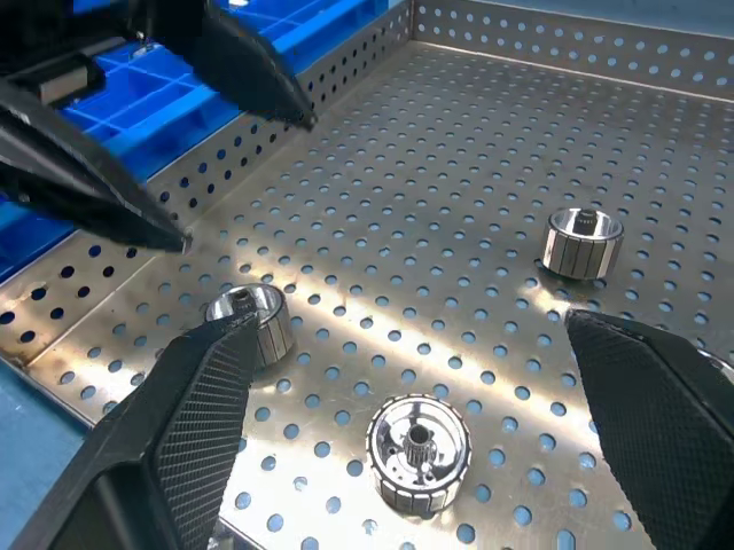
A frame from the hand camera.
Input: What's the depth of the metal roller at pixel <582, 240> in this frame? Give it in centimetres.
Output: Approximately 22.6 cm.
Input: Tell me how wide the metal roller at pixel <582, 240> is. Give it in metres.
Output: Close to 0.036 m.
